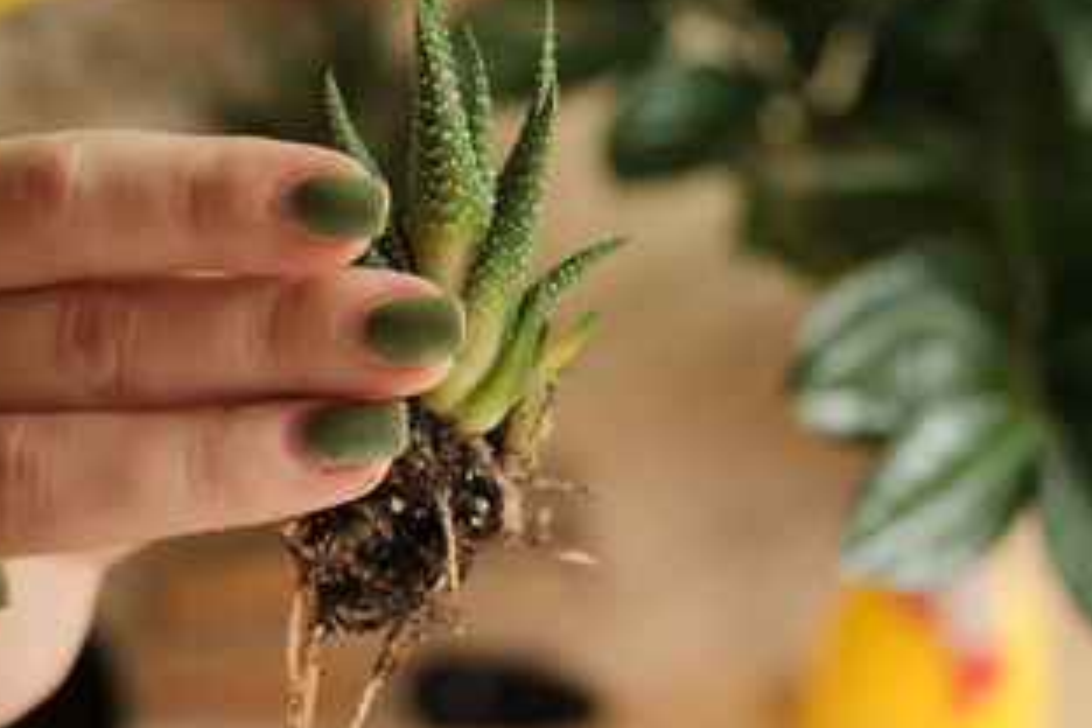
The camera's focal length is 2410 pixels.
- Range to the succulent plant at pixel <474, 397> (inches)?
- Approximately 11.8 inches.
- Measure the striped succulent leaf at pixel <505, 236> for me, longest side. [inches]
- close to 2.0 inches
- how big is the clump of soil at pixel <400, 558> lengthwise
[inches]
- Probably 1.9 inches.
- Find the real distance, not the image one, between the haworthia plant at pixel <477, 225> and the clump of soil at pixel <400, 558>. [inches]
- Roughly 1.8 inches.
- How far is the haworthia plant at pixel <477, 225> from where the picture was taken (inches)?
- The depth is 11.6 inches.
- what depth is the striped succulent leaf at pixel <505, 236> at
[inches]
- The depth is 11.6 inches.
